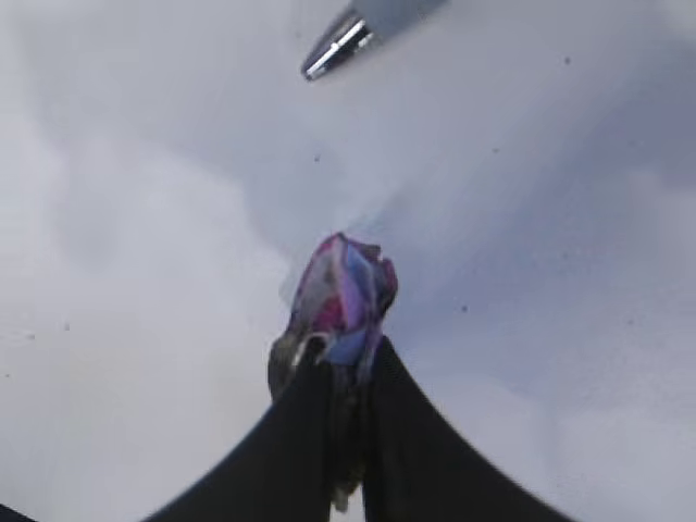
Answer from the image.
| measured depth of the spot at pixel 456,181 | 12.1 centimeters |
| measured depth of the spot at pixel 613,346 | 13.4 centimeters |
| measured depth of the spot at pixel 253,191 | 12.7 centimeters |
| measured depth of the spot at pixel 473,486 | 6.6 centimeters |
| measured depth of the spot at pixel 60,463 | 17.4 centimeters |
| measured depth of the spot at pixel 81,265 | 14.1 centimeters |
